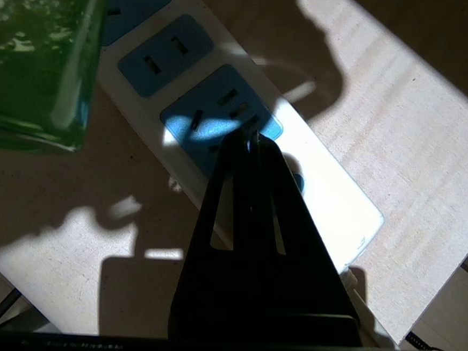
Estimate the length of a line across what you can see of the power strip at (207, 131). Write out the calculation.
True size: about 5.1 cm
Opposite edges: (165, 167), (270, 80)
Size in pixels = sqrt((270 - 165)^2 + (167 - 80)^2) = 136 px
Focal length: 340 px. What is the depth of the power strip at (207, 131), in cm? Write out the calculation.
Distance = focal length * true size / size in pixels = 340 * 5.1 / 136 = 12.7 cm
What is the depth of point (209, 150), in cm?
12.7
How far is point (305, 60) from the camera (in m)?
0.156
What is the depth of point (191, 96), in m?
0.129
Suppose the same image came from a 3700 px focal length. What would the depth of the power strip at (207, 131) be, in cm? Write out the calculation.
Distance = focal length * true size / size in pixels = 3700 * 5.1 / 136 = 138.8 cm
